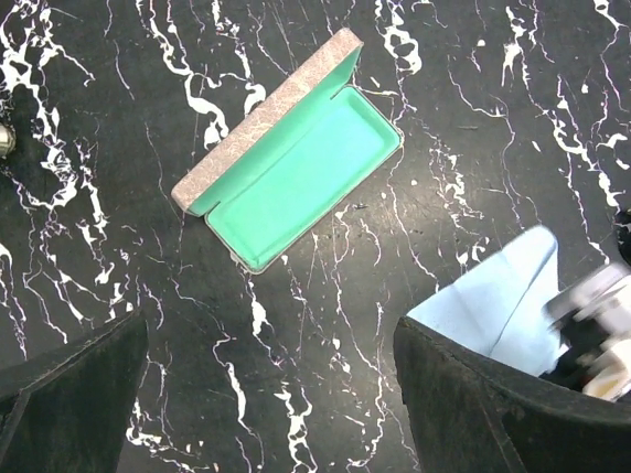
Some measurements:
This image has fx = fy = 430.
the light-blue cloth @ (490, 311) depth (from camera): 353 mm.
